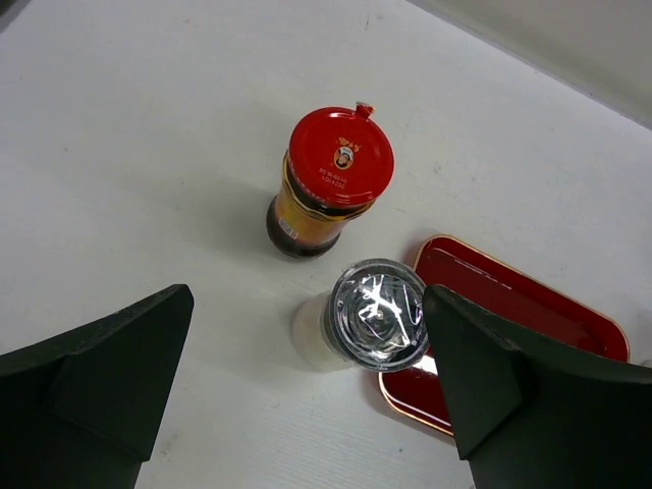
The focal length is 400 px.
i need the depth for the red tray at 446,262
Measure in centimetres. Leave out the unit.
Answer:
38.4
State whether the red tray at 446,262 appears left or right of the gripper.
Answer:
right
The gripper must shift which way to line up with the red-capped jar at 338,162, left or right?
Answer:
right
Estimate the camera's range to the red-capped jar at 338,162. Measure in centimetres. Leave out the unit.
Answer:
23.5
